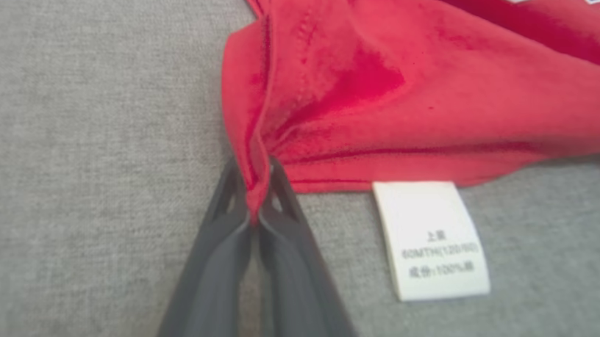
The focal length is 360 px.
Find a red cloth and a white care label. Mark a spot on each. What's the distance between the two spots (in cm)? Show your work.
Red cloth: pixel (428, 66), depth ≈ 13.6 cm
White care label: pixel (431, 238), depth ≈ 9.7 cm
Difference across the image ≈ 5.8 cm
Depth difference = 13.6 - 9.7 = 3.9 cm
Distance = √(difference across the image² + depth difference²) = √(5.8² + 3.9²) = 7.0 cm
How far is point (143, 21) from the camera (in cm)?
13.2
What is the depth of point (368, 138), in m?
0.109
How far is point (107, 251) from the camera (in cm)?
8.4
